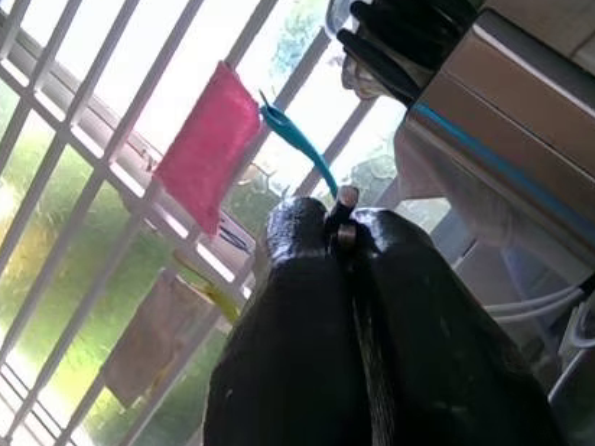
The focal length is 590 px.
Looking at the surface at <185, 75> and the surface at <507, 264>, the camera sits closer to the surface at <507, 264>.
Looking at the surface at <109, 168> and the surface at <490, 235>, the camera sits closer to the surface at <490, 235>.
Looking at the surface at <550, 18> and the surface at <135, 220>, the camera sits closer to the surface at <550, 18>.
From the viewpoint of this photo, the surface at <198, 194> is 85.3 cm away.
